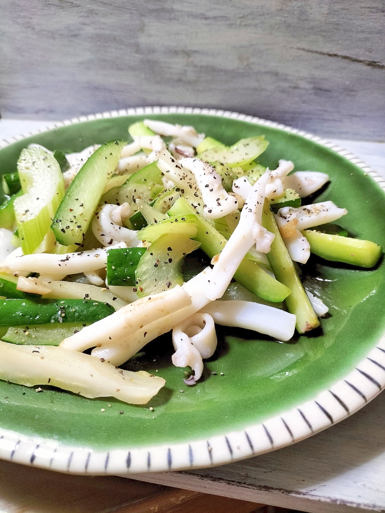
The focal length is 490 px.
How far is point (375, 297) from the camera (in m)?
0.197
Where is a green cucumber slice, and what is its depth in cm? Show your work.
Pixel: (85, 194)
Opposite edges: (60, 243), (115, 140)
Size in the image = sqrt((115 - 60)^2 + (243 - 140)^2) = 117 px
Actual size: about 5.1 cm
Depth = focal length * actual size / size in the image = 490 * 5.1 / 117 = 21.4 cm
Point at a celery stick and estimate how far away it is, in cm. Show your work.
Pixel: (288, 277)
Opposite edges: (265, 202), (309, 330)
Size in the image = sqrt((309 - 265)^2 + (330 - 202)^2) = 135 px
Actual size: about 5.8 cm
Depth = focal length * actual size / size in the image = 490 * 5.8 / 135 = 21.1 cm
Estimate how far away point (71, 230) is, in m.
0.207
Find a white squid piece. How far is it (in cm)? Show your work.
Pixel: (129, 319)
Opposite edges: (63, 346), (188, 293)
Size in the image = sqrt((188 - 63)^2 + (346 - 293)^2) = 136 px
Actual size: about 5.1 cm
Depth = focal length * actual size / size in the image = 490 * 5.1 / 136 = 18.4 cm
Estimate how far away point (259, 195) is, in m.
0.205
